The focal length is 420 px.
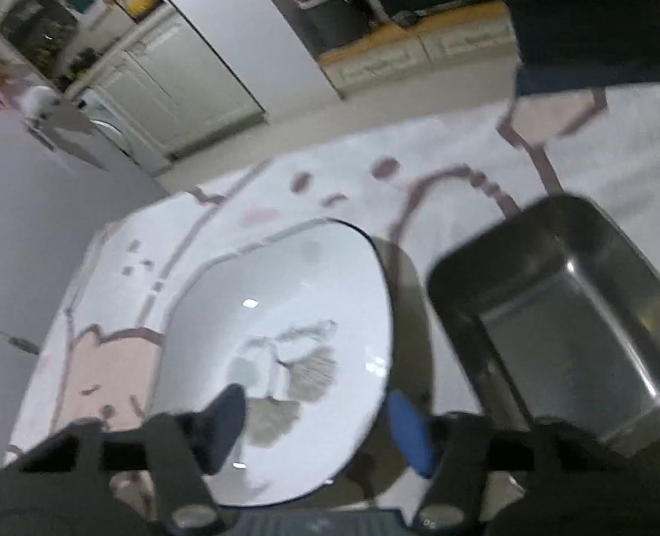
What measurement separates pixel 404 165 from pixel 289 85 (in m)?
1.885

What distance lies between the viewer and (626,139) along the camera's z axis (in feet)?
0.875

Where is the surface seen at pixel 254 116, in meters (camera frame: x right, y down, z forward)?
(-0.427, -0.880, 2.277)

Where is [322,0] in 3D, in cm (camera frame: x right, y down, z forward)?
(-2.7, -121.3, 161.1)

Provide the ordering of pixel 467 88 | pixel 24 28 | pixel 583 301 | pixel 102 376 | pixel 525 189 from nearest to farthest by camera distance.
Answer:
1. pixel 583 301
2. pixel 525 189
3. pixel 102 376
4. pixel 467 88
5. pixel 24 28

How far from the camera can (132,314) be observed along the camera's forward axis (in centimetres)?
46.9

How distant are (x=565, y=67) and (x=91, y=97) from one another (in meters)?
2.645

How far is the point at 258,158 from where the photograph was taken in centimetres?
211.8

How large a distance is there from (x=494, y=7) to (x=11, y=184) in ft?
6.185

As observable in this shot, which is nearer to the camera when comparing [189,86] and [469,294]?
[469,294]

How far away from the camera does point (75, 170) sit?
0.894 metres

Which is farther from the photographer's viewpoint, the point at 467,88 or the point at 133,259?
the point at 467,88

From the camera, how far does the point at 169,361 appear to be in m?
0.320

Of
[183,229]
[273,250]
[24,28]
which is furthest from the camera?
[24,28]

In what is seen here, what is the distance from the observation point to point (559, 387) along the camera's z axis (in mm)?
207

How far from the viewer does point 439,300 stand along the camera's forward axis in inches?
9.55

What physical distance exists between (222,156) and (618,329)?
2.407 metres

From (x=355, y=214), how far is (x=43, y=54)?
132.79 inches

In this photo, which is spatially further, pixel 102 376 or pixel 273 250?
pixel 102 376

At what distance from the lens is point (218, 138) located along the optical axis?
97.72 inches

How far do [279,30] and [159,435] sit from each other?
2.046 m

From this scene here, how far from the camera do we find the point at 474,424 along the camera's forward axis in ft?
0.274

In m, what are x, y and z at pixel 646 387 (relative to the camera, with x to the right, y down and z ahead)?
(0.179, 0.063, 0.178)
